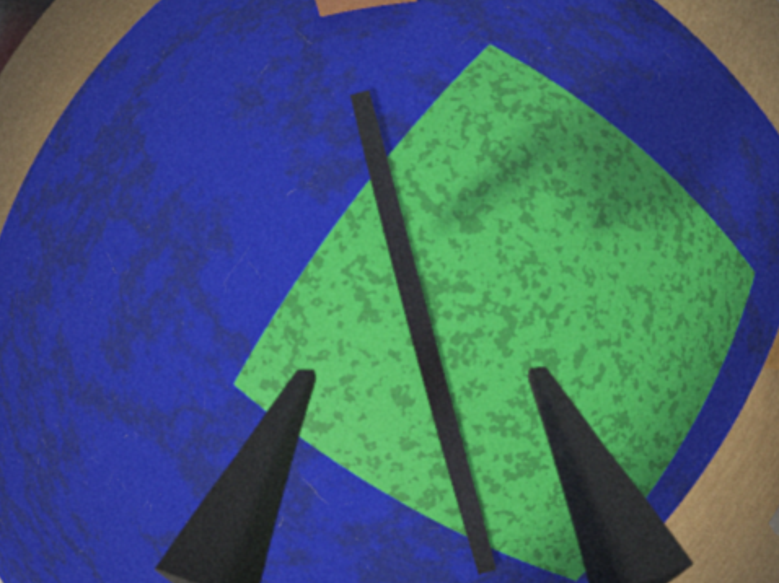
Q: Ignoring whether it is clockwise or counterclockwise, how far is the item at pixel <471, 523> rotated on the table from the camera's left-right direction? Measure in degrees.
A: 75
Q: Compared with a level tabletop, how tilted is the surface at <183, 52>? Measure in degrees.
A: 0
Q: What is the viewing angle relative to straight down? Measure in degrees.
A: 6
